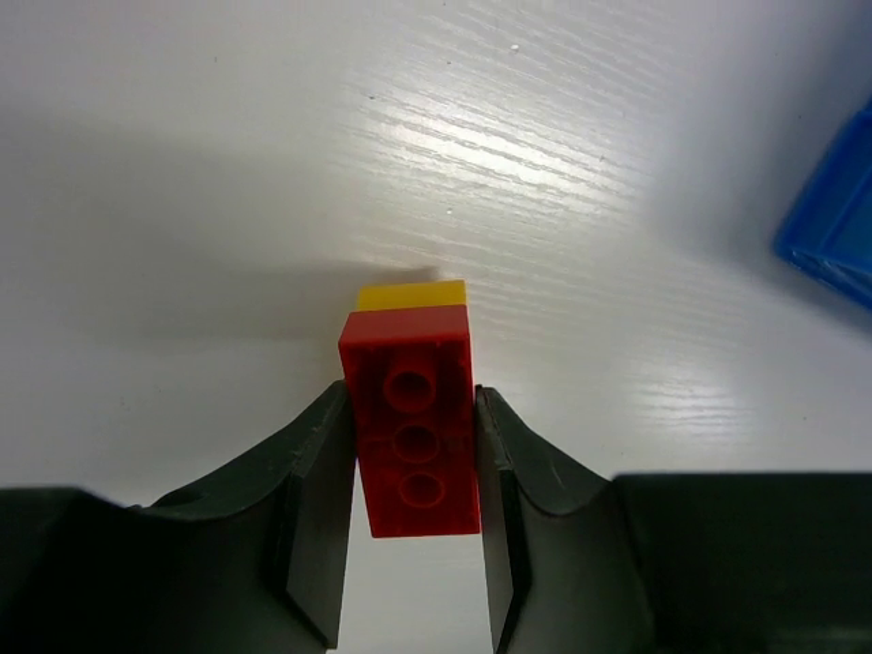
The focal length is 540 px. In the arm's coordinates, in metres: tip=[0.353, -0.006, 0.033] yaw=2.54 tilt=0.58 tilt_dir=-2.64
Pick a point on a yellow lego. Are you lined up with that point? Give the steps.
Yellow lego: at (431, 293)
Going straight down, the gripper lands at: (416, 394)
Error right in the picture ≈ 0.008 m
Error up in the picture ≈ 0.026 m
Picture right, in the arm's axes = (cos(yaw), sin(yaw)) = (cos(2.54), sin(2.54)) = (-0.824, 0.566)
Picture up, in the arm's axes = (-sin(yaw), cos(yaw)) = (-0.566, -0.824)
Move = error right * picture right + error up * picture up = 0.008 * (-0.824, 0.566) + 0.026 * (-0.566, -0.824) = (-0.021, -0.017) m
Goal = tip + move = (0.353, -0.006) + (-0.021, -0.017) = (0.332, -0.023) m
Distance to move = sqrt((-0.021)^2 + (-0.017)^2) = 0.027 m
Lined up (within 0.02 m)? 0.027 >= 0.02, so no
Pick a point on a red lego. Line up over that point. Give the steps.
Red lego: at (406, 361)
Going straight down, the gripper lands at: (416, 394)
Error right in the picture ≈ -0.005 m
Error up in the picture ≈ 0.017 m
Picture right, in the arm's axes = (cos(yaw), sin(yaw)) = (cos(2.54), sin(2.54)) = (-0.824, 0.566)
Picture up, in the arm's axes = (-sin(yaw), cos(yaw)) = (-0.566, -0.824)
Move = error right * picture right + error up * picture up = -0.005 * (-0.824, 0.566) + 0.017 * (-0.566, -0.824) = (-0.006, -0.017) m
Goal = tip + move = (0.353, -0.006) + (-0.006, -0.017) = (0.347, -0.023) m
Distance to move = sqrt((-0.006)^2 + (-0.017)^2) = 0.018 m
Lined up before the move (within 0.02 m)? 0.018 < 0.02, so yes
